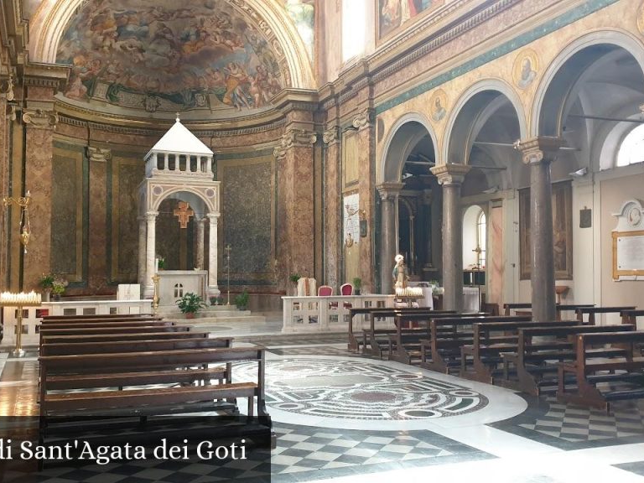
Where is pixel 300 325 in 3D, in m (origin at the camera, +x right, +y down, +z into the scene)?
(-0.53, 2.09, 16.27)

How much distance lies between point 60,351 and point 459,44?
12236mm

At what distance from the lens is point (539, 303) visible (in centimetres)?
1243

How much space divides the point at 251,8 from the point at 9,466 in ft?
61.8

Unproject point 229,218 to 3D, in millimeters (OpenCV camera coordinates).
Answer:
(-3513, -874, 24777)

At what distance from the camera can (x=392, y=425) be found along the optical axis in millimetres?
6472

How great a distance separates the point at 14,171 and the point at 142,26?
23.6 ft

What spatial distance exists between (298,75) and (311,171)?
3196mm

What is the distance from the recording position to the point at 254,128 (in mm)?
24376

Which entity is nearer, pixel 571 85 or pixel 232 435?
pixel 232 435

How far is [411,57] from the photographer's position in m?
17.1

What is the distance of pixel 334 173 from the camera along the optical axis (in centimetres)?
2117

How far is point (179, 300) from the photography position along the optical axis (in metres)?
20.1

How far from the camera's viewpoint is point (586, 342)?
299 inches

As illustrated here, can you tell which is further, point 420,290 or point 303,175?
point 303,175

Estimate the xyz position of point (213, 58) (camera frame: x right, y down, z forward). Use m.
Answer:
(-3.99, -6.73, 24.02)

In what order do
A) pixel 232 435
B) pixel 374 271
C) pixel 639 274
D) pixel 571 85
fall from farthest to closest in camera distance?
pixel 374 271, pixel 639 274, pixel 571 85, pixel 232 435

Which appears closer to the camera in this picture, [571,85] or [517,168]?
[571,85]

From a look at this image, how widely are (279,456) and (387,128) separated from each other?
14.2 metres

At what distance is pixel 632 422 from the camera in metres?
6.69

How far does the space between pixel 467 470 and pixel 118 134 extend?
21.5m

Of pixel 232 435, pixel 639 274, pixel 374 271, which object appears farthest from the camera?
pixel 374 271

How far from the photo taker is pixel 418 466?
5.08 metres
